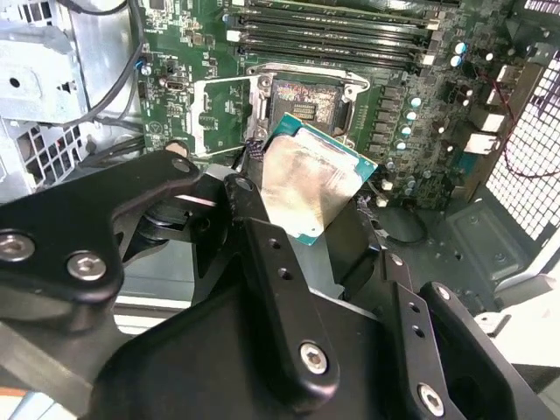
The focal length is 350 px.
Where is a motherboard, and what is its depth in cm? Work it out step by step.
Pixel: (389, 74)
Edge pixels: (142, 104), (500, 104)
Size in the image = 500 - 142 = 358 px
Physical size ≈ 30.1 cm
Distance = focal length · physical size / size in the image = 350 · 30.1 / 358 = 29.4 cm
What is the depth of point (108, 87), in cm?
30.8
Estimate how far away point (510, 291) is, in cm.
23.5
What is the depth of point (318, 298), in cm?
8.7
